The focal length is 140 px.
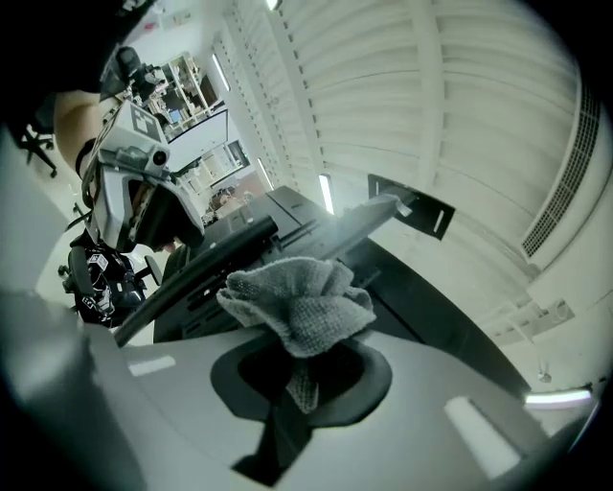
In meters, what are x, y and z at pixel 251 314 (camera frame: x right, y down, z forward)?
(-0.037, 0.046, 0.088)

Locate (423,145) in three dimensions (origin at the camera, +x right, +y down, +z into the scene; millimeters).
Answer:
(884, -762, 785)

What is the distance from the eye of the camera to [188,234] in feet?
0.422

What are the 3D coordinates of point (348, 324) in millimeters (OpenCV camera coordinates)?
(22, 43, 72)

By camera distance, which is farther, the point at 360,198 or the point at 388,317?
the point at 360,198

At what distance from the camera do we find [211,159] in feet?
11.410

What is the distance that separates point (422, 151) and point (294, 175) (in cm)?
321.5

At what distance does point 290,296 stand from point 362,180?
2084mm

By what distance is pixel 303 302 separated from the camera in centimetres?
7.8

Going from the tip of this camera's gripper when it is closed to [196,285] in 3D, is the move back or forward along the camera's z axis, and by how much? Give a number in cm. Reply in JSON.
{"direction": "forward", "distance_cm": 15.0}

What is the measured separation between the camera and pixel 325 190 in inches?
76.01

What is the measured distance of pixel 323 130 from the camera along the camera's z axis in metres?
1.780

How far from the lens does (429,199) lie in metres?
0.269

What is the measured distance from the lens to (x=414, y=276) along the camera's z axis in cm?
27.9

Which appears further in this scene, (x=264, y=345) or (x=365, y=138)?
(x=365, y=138)

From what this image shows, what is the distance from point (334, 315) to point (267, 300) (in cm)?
4.3

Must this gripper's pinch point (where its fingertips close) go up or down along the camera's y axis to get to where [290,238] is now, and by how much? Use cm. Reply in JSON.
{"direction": "up", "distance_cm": 7.2}

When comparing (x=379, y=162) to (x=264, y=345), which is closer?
(x=264, y=345)

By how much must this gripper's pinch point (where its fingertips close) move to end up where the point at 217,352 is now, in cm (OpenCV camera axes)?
(-3.3, -0.5, -5.7)

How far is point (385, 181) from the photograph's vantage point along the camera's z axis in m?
0.360

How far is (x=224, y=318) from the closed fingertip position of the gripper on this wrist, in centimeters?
17.3

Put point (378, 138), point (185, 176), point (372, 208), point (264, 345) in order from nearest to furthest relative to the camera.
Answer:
1. point (264, 345)
2. point (372, 208)
3. point (378, 138)
4. point (185, 176)

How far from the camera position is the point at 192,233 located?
0.421 feet

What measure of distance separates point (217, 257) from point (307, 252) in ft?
0.585

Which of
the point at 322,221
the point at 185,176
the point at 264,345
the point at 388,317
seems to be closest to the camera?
the point at 264,345

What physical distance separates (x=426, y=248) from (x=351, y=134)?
1621mm

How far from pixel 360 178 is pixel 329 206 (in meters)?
0.588
